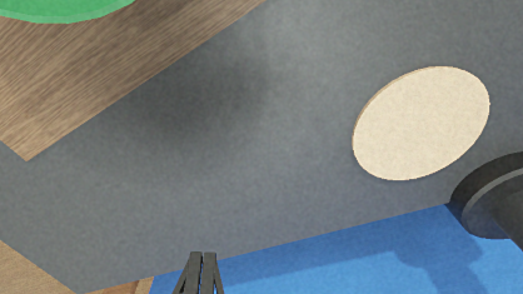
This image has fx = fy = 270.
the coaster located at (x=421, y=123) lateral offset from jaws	right by 16 centimetres
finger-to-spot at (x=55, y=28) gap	19 centimetres
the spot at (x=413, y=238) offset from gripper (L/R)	right by 29 centimetres
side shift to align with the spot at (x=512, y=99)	right by 23 centimetres
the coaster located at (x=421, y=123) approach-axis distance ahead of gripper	11 centimetres
